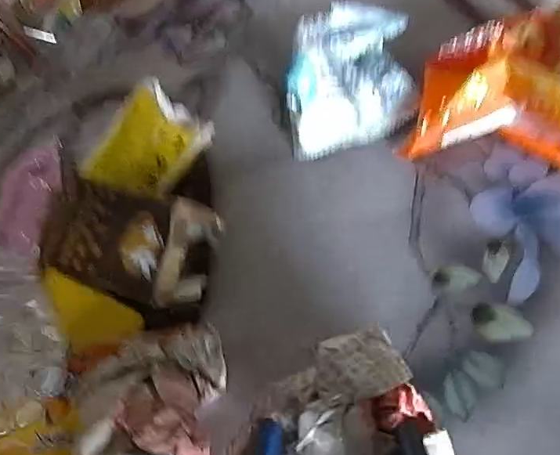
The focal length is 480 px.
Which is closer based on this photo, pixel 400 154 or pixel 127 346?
pixel 127 346

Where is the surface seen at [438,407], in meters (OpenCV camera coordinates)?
(0.057, 0.065, 0.160)

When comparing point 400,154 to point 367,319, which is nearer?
point 367,319

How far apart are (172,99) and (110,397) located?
0.784 ft

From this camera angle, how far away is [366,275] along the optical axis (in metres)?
0.20

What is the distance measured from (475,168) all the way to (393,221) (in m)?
0.04

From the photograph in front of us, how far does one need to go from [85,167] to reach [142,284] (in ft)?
0.26

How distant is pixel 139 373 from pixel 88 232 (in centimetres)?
8.1

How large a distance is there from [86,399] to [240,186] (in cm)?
13.7

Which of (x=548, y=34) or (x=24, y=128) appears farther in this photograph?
(x=24, y=128)

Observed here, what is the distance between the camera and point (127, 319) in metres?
0.22

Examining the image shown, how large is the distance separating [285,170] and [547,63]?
0.14 m

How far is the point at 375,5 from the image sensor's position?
0.990ft

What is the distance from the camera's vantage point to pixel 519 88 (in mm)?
172

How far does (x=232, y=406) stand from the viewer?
0.652 ft

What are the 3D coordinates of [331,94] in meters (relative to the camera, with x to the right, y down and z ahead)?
(0.024, -0.067, 0.235)

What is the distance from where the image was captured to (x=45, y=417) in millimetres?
188

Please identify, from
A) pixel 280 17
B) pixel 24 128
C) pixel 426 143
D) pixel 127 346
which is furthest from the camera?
pixel 24 128

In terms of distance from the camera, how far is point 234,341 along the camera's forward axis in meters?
0.21

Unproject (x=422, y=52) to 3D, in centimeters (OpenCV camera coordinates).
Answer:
(7.8, -10.3, 25.7)

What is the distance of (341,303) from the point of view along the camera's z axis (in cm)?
20.0

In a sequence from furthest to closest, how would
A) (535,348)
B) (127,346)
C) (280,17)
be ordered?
(280,17) > (127,346) > (535,348)

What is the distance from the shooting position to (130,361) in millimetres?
179
